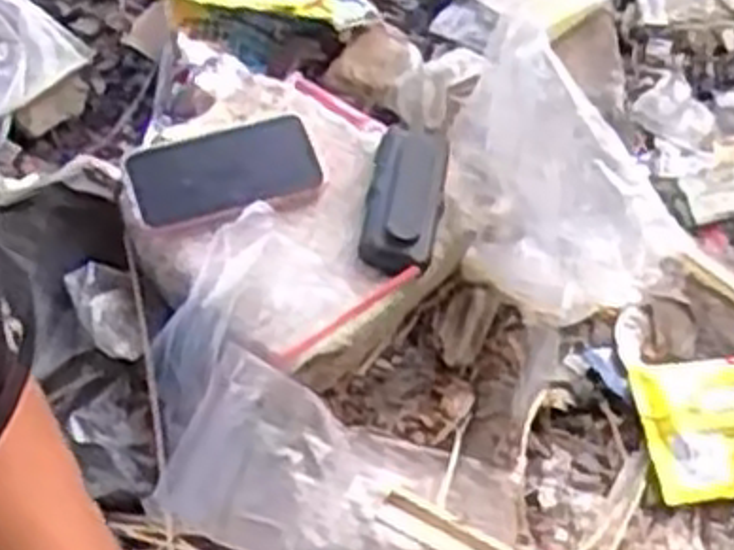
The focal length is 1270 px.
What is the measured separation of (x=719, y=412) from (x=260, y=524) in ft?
1.106

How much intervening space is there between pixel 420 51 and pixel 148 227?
30.9 centimetres

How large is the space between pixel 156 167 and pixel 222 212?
0.059 metres

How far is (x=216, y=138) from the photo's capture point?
886 mm

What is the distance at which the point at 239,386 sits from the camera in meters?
0.824

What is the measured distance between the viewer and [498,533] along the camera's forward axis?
85.3 centimetres

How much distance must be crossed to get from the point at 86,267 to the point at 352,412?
211 mm

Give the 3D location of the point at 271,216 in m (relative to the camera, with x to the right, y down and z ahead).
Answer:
(-0.061, -0.038, 0.821)

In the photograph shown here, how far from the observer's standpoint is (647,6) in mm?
1072

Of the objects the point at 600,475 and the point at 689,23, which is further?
the point at 689,23

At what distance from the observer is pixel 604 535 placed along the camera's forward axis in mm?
865

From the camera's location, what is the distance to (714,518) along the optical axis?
0.893m

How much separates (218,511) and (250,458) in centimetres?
4.2

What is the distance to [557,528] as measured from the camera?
2.864ft

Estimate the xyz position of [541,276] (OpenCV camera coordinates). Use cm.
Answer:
(12.8, 0.1, 93.1)

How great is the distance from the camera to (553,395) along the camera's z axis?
2.997ft

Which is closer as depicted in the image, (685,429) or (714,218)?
(685,429)

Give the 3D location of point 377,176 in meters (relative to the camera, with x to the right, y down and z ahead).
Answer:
(0.007, -0.068, 0.880)

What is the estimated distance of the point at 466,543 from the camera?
2.691 feet

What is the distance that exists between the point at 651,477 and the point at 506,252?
19.1 cm

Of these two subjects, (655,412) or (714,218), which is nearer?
(655,412)
